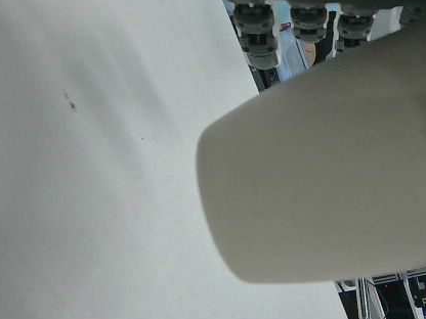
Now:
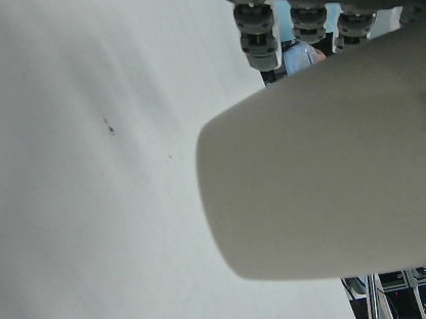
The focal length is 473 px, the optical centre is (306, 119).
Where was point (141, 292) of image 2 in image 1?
[110, 286]
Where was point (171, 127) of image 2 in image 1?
[146, 110]
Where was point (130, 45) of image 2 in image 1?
[100, 20]
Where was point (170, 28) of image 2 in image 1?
[146, 5]
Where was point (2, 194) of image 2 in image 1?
out of view
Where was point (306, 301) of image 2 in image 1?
[294, 294]
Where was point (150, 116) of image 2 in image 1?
[121, 96]
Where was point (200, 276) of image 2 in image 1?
[177, 269]
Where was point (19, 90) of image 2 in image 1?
out of view
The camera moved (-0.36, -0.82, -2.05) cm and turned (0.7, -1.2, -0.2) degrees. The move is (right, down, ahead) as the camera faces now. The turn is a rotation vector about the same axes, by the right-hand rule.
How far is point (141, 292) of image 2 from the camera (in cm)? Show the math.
Same point in image 1: (110, 286)
Lens distortion: small
With the camera's turn undone = (110, 286) rotated by (-0.7, 1.2, 0.2) degrees = (120, 290)
Parallax in x = 120 - 141 = -21 px
Pixels from centre = 120 - 306 = -186 px
Depth = (focal length * move right - pixels from centre * move ahead) / parallax = (473 * (-0.36) - (-186) * (-2.05)) / (-21) = (-170.28 - 381.3) / (-21) = -551.58 / (-21) = 26.3 cm
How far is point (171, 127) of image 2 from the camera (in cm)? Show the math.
Same point in image 1: (146, 110)
Lens distortion: small
With the camera's turn undone = (146, 110) rotated by (-0.7, 1.2, 0.2) degrees = (157, 115)
Parallax in x = 157 - 171 = -14 px
Pixels from centre = 157 - 306 = -149 px
Depth = (focal length * move right - pixels from centre * move ahead) / parallax = (473 * (-0.36) - (-149) * (-2.05)) / (-14) = (-170.28 - 305.45) / (-14) = -475.73 / (-14) = 34.0 cm
